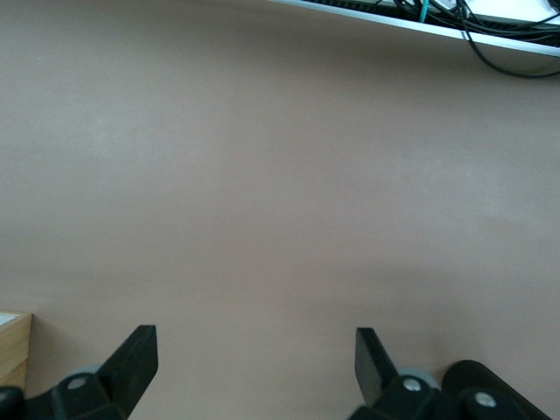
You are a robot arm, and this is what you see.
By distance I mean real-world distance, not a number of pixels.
Distance between the point at (x=149, y=43) and the point at (x=391, y=161) please -> Around 43.6 cm, point to point.
Work out how far the point at (x=356, y=269) is from the camera's viewpoint. -> Close to 57.9 cm.
What's the length of the vector from the point at (x=367, y=73) to the point at (x=253, y=127)? -> My estimate is 20.8 cm.
Estimate the distance between the camera and the point at (x=367, y=73). -> Approximately 55.8 cm.
Can you tell how far the point at (x=149, y=43) is from the camera? -> Roughly 53.0 cm from the viewpoint.
Estimate depth: the point at (x=253, y=127). -> That's 55.1 cm.
Are the camera and the point at (x=391, y=161) more than 30 cm apart? Write 1 for yes and 0 for no. -> 1
